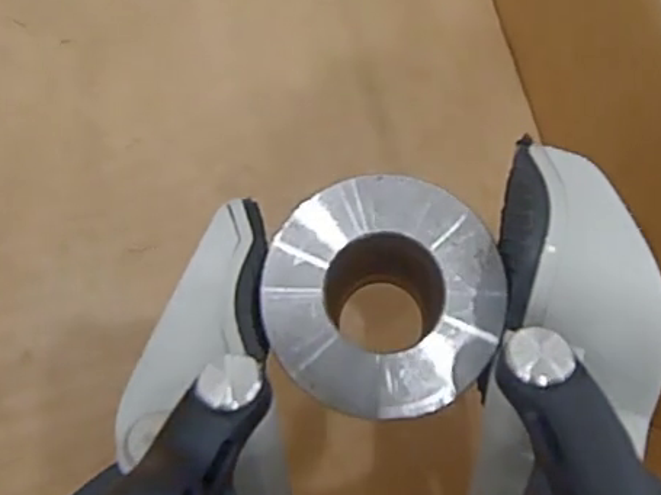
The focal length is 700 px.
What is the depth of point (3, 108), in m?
0.18
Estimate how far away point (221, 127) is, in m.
0.19
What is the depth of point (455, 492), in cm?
18.3
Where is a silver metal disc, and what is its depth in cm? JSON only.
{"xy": [378, 230], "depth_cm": 11.1}
